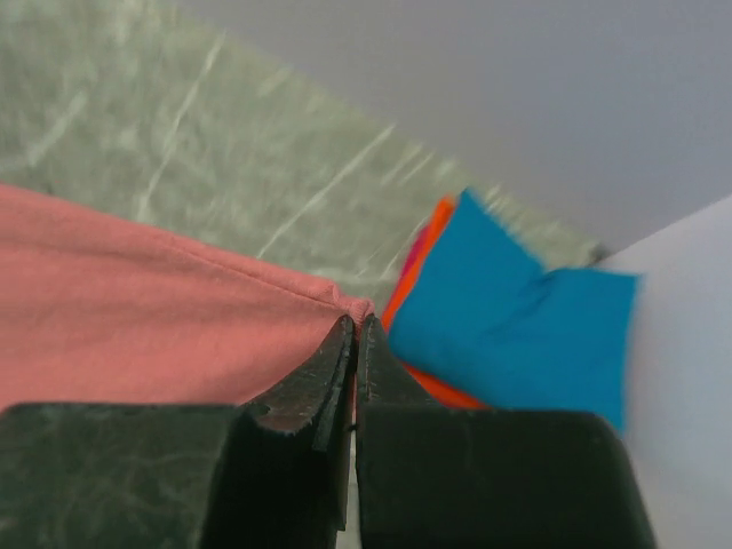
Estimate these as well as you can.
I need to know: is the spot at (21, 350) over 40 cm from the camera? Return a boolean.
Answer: False
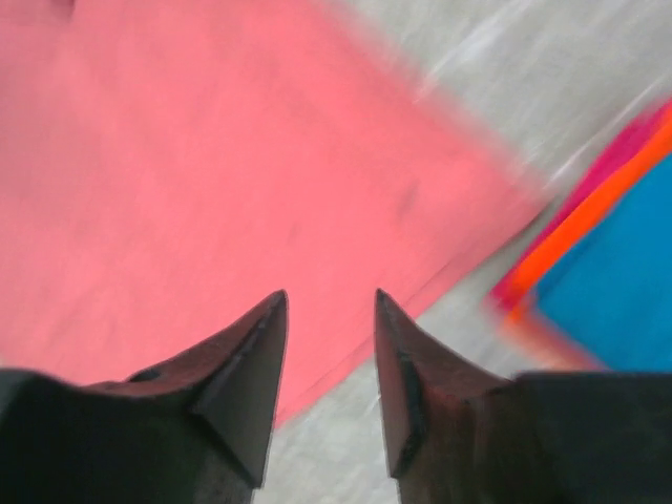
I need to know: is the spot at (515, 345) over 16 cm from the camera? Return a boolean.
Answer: True
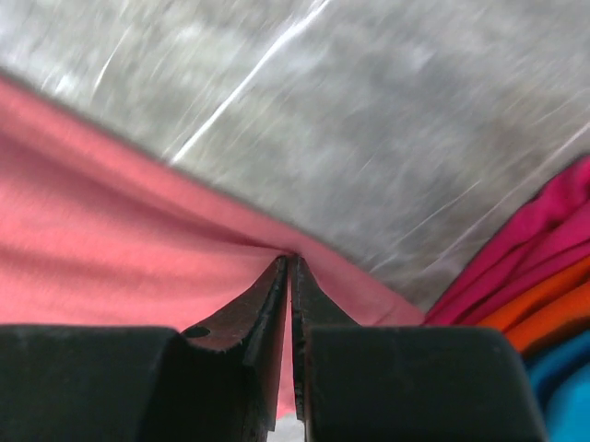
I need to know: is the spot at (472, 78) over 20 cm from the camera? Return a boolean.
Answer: False
